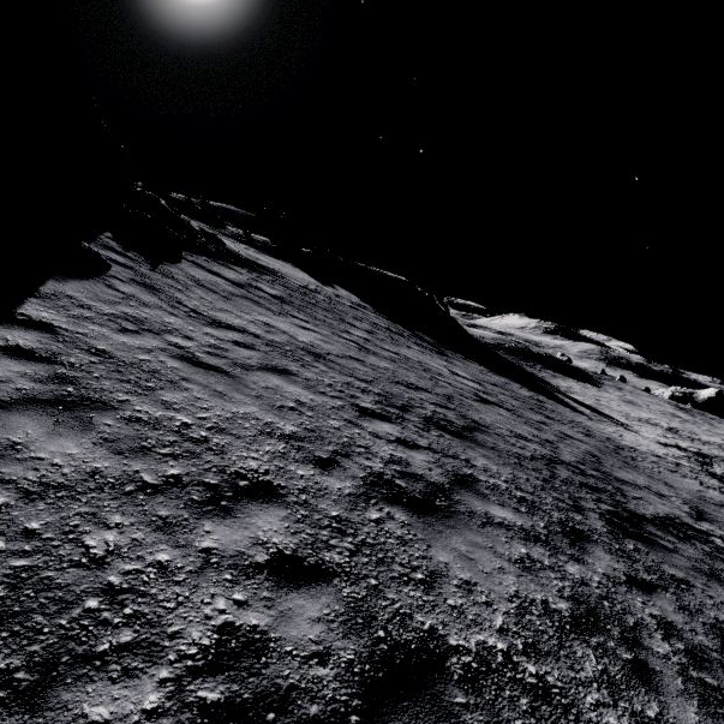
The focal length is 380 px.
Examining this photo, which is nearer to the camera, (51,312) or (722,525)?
(51,312)

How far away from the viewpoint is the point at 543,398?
79.7ft

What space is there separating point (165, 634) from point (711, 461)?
3375 centimetres

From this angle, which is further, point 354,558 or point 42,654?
point 354,558

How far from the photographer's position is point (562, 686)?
11.6 ft

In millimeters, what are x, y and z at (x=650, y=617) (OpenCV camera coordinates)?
(3909, 3467, 5309)

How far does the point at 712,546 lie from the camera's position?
9.73 m

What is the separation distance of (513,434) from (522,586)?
7.52 metres

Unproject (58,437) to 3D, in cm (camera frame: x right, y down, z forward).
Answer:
(-288, 71, 364)

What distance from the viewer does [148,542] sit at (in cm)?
305

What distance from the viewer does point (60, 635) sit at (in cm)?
225

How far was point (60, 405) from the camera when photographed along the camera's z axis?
4.07m

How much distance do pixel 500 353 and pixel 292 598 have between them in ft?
160

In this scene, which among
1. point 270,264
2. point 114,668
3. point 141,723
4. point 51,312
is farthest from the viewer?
point 270,264

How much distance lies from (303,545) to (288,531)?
207 mm

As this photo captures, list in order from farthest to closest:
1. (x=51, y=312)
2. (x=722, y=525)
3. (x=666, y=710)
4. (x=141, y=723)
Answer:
(x=722, y=525) → (x=51, y=312) → (x=666, y=710) → (x=141, y=723)

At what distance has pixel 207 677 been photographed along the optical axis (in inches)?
93.8

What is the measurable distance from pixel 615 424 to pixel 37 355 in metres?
30.9

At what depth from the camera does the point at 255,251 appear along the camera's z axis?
32.2m

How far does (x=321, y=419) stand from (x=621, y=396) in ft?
192

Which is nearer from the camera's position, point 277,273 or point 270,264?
point 277,273

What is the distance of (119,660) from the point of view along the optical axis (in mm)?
2264

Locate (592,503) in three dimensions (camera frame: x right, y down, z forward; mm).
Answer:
(5223, 3205, 8807)
